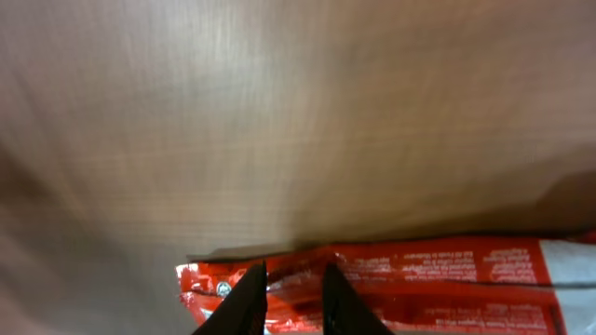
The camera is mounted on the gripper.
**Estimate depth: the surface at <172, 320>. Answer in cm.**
14.8cm.

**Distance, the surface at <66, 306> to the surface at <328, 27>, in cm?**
22.2cm.

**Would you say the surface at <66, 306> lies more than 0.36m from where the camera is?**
Nope.

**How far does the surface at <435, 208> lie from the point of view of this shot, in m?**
0.081m.

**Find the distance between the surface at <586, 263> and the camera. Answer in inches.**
2.7in.

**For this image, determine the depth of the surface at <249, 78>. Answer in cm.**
8.5cm.

